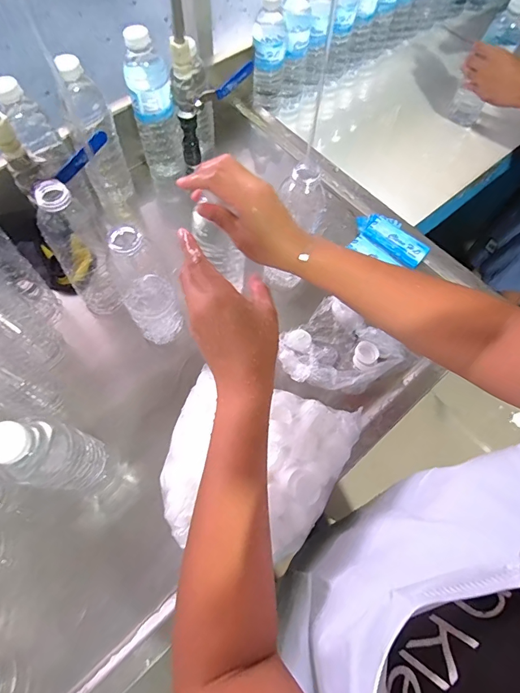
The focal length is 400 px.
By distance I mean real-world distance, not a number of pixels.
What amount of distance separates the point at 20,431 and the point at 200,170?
0.286 m

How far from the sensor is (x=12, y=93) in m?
0.467

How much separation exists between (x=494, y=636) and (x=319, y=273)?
0.313 meters

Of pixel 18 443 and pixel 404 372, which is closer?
pixel 18 443

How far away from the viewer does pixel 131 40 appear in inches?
20.10

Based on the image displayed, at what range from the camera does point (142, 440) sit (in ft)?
1.695

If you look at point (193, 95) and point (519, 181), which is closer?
point (193, 95)

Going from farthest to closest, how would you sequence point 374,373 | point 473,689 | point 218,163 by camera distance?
1. point 374,373
2. point 218,163
3. point 473,689

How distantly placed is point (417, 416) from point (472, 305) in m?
1.163

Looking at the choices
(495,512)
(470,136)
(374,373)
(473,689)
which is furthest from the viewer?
(470,136)

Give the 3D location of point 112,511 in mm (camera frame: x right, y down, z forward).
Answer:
(-176, 196, 473)

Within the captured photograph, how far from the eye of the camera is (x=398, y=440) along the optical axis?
142.4cm

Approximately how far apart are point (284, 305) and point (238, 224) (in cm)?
23.8

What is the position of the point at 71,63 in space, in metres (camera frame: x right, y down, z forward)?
(-0.224, -0.336, 0.472)

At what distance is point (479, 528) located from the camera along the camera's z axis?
0.815 ft

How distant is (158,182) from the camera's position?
2.258 ft

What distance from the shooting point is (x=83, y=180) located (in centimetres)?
59.6

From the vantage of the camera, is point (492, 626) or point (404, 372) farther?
point (404, 372)

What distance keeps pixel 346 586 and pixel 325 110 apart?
0.947m

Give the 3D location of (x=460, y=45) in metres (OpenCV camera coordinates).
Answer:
(0.488, -0.733, 0.966)

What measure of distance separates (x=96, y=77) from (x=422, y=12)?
0.753 m

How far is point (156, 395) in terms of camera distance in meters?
0.547

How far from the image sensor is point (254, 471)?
0.316 meters
